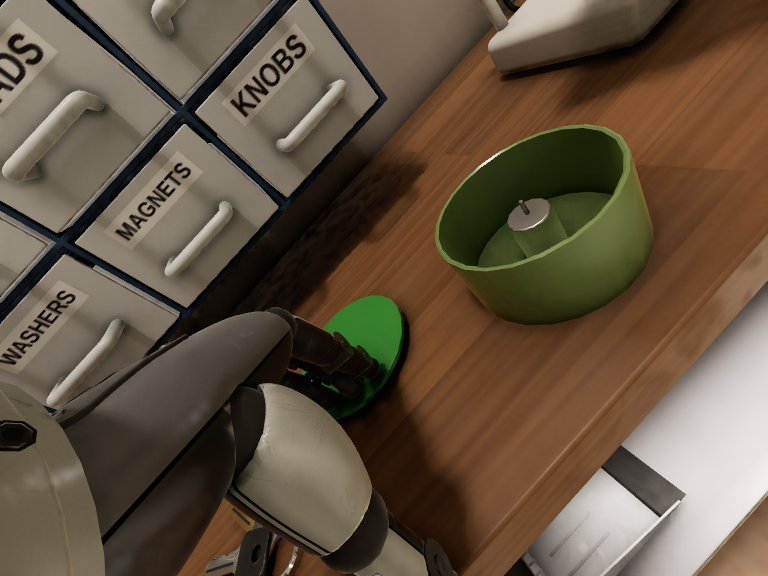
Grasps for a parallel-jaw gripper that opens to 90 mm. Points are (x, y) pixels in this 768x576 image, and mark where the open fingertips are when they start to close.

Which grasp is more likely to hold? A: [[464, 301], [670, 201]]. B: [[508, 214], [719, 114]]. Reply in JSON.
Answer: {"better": "A", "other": "finger_hits_object"}

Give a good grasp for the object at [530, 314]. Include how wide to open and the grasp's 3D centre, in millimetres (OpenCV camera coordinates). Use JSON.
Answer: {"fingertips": [[459, 282], [649, 184]], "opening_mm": 90, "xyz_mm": [75, -23, 163]}

